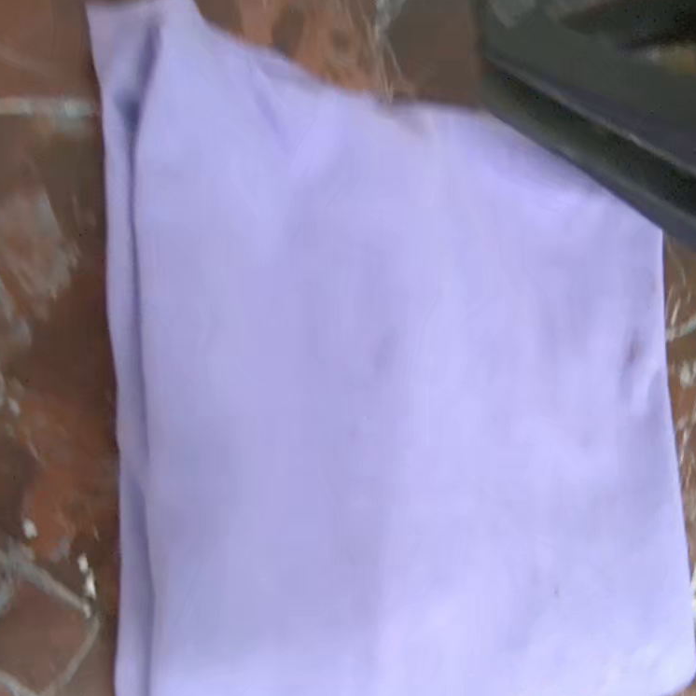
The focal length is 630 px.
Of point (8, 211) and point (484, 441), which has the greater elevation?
point (484, 441)

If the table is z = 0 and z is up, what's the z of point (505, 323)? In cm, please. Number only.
2.5

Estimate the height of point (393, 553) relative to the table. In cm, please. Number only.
2.0

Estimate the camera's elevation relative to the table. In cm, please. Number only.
18.2

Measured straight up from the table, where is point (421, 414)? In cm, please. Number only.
2.5

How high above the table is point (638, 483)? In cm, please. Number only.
1.7

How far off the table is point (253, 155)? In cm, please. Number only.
2.1

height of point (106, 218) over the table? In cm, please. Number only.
0.0

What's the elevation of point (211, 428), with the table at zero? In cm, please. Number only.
1.7

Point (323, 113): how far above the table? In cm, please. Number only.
2.2

